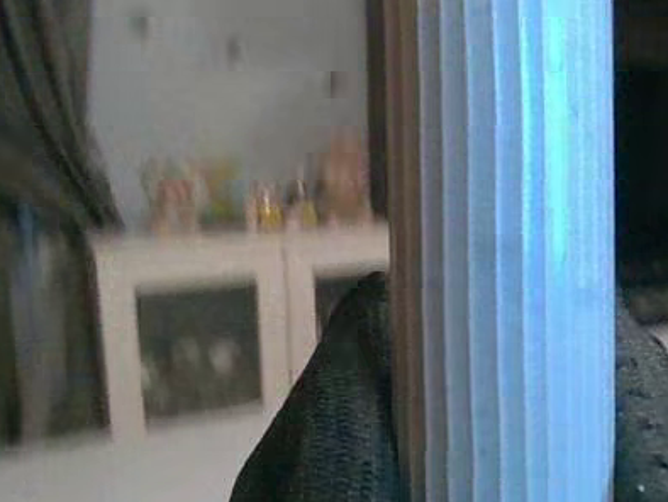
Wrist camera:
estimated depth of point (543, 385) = 0.06 m
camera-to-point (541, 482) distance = 0.06 m
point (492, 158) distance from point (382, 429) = 0.03 m
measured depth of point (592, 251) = 0.06 m
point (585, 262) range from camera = 0.06 m
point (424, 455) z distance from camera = 0.06 m
